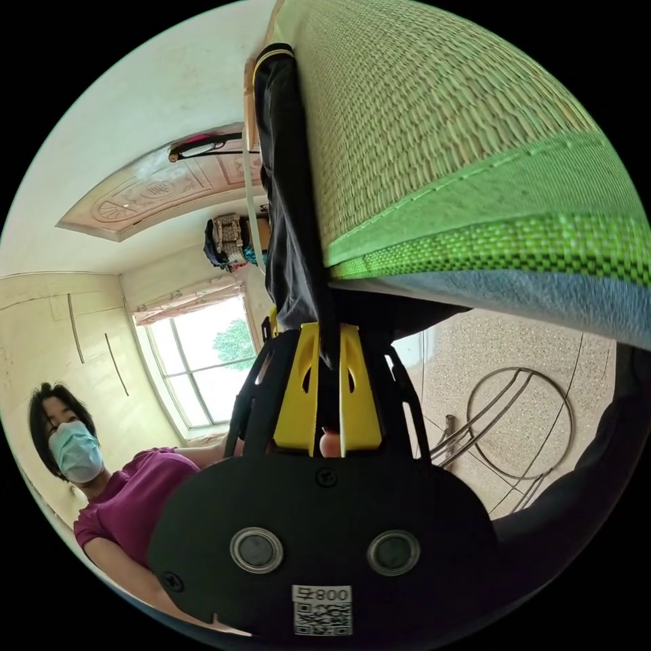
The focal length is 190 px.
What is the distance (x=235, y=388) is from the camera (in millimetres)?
3232

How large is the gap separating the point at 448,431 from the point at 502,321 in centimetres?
59.1

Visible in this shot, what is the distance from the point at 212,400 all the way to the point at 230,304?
200.1cm

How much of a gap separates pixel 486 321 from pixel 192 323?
3.611 m

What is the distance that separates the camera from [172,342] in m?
2.775

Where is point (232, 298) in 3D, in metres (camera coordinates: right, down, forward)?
(-1.509, -0.497, 2.724)

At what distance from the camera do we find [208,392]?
10.411ft

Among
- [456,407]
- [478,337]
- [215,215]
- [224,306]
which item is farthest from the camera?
[224,306]

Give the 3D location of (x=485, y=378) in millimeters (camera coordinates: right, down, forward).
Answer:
(575, 174, 557)

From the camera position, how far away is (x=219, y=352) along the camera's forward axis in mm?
2996

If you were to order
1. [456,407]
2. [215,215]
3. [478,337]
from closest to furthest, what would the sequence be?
[478,337], [456,407], [215,215]

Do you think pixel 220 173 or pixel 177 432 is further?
pixel 177 432

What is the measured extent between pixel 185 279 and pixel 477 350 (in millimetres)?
3365

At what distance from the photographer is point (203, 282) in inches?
95.92

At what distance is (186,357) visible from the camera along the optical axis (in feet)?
9.459

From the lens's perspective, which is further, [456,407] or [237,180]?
[237,180]

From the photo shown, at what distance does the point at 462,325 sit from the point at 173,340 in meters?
3.966

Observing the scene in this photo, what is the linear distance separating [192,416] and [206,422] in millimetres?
330

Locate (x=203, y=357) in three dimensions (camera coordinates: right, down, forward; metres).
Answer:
(-2.266, 0.478, 2.959)

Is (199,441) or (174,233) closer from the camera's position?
(174,233)

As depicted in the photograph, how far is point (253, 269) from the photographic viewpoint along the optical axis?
2617 millimetres

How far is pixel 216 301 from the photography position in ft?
8.340

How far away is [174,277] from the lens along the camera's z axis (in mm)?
2291
